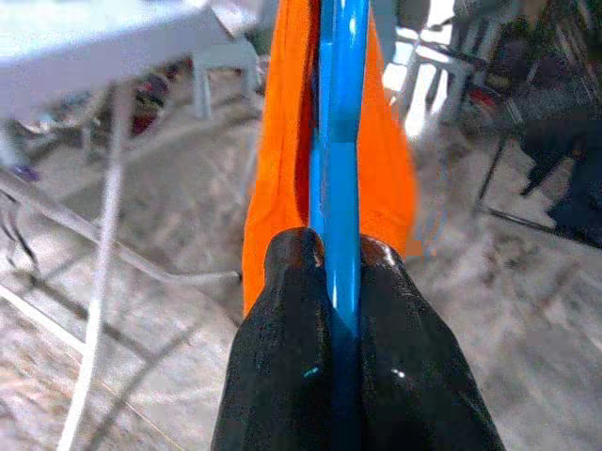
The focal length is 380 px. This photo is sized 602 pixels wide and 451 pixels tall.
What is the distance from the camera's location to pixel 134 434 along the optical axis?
749mm

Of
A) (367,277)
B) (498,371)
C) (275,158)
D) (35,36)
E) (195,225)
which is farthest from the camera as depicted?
(195,225)

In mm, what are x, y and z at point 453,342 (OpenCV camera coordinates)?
(25, 19, 63)

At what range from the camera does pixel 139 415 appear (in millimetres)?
776

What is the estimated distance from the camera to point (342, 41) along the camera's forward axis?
0.072 metres

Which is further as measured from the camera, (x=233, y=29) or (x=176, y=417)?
(x=176, y=417)

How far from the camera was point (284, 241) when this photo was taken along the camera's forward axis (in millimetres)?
83

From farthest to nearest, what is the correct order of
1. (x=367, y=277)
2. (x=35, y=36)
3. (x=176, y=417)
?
(x=176, y=417), (x=35, y=36), (x=367, y=277)

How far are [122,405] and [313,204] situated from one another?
854mm

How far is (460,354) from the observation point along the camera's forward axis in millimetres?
62

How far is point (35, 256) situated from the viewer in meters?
1.060

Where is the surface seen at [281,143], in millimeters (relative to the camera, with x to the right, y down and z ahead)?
(-7, -30, 135)

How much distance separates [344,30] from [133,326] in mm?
987

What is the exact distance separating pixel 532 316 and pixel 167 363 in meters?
0.957

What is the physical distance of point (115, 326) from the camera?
3.010 ft

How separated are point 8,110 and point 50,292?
0.849 meters

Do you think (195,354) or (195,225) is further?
(195,225)

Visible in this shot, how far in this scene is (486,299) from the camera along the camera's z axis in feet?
3.509

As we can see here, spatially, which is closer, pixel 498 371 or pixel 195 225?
pixel 498 371

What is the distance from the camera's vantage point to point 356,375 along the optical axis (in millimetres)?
64

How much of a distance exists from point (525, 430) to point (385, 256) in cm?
95.8

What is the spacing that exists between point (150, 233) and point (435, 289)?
2.856 ft

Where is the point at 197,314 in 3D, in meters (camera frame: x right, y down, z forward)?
(-0.265, 0.223, 0.960)
